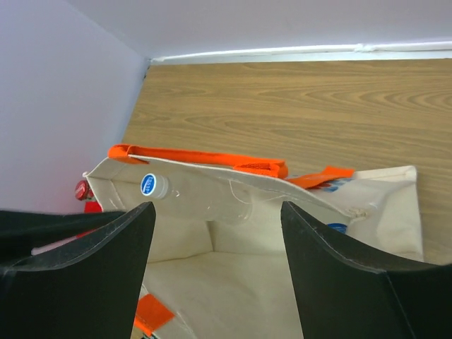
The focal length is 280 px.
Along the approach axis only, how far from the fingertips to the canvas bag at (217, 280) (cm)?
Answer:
Approximately 4.6 cm
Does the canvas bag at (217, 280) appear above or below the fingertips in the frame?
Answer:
Below
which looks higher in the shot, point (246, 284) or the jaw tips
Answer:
The jaw tips
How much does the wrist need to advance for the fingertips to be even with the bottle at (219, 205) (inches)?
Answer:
Approximately 6.3 in
